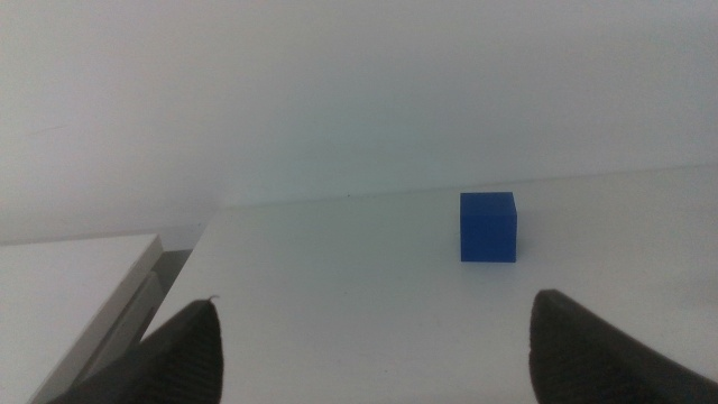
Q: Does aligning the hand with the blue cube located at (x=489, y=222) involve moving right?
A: Yes.
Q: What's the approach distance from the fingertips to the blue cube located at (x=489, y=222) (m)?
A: 0.326 m.
